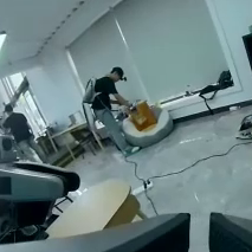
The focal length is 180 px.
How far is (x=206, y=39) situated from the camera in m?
2.426

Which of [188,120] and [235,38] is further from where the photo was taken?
[188,120]

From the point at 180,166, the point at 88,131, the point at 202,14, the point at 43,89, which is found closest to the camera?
the point at 180,166

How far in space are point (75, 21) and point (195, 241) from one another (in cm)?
439.2

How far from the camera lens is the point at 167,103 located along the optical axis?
3248 mm

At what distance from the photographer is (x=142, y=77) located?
3.453 meters

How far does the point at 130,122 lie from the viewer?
3.210 metres

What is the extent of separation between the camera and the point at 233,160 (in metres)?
1.361

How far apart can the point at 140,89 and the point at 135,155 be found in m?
1.417

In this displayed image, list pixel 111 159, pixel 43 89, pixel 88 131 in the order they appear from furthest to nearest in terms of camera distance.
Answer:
pixel 43 89, pixel 88 131, pixel 111 159

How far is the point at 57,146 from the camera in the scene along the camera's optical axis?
5.507 m

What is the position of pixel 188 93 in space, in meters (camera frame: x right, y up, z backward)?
(1.055, 0.570, -2.968)

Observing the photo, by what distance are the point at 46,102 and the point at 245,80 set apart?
17.912 feet

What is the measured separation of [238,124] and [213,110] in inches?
31.25

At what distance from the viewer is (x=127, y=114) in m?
3.542

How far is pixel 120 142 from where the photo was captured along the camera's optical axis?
10.334ft

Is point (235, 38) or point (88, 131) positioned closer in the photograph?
point (235, 38)

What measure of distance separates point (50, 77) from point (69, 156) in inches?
86.52

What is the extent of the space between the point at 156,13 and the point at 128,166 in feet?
8.209

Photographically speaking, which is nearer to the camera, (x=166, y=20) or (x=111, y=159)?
(x=166, y=20)

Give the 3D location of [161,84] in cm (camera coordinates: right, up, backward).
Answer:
(62.0, 76.9, -325.9)

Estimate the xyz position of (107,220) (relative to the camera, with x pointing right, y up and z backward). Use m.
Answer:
(-0.112, -0.440, -0.835)

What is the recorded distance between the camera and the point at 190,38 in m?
2.592
